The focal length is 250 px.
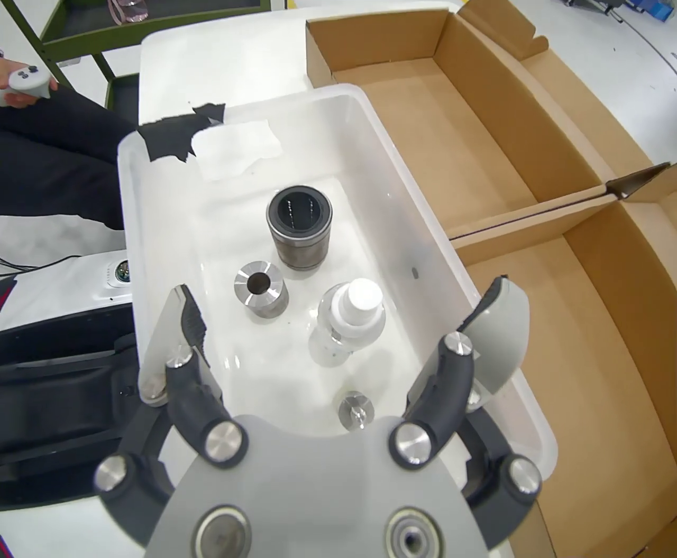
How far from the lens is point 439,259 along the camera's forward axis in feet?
0.528

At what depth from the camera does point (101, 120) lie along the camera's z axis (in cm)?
46.9

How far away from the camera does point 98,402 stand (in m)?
0.450

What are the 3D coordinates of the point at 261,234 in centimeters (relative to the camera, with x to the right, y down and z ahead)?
(-7.2, -3.4, 25.9)

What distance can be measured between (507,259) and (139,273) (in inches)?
12.65

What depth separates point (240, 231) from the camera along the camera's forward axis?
259 millimetres

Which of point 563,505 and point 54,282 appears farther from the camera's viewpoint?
point 54,282

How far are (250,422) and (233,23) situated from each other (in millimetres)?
566

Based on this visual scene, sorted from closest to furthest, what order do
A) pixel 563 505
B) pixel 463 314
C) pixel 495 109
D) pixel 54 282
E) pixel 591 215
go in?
pixel 463 314, pixel 563 505, pixel 591 215, pixel 495 109, pixel 54 282

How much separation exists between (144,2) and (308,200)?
1001 mm

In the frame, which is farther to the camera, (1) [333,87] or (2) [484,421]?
(1) [333,87]

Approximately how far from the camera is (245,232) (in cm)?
25.9

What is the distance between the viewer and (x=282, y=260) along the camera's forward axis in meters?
0.243

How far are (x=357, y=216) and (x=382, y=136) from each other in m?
0.091

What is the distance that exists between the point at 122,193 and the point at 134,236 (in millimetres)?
35

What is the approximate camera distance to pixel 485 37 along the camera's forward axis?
33.5 cm

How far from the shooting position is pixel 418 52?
0.359 metres

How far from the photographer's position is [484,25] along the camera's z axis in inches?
13.38

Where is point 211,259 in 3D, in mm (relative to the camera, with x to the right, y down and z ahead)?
(-118, -9, 247)

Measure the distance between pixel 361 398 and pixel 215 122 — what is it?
0.228 m

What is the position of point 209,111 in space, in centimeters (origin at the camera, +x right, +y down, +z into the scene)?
(-9.0, -11.6, 18.1)

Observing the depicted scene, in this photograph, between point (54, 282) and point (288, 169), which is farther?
point (54, 282)

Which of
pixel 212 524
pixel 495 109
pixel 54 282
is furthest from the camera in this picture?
pixel 54 282
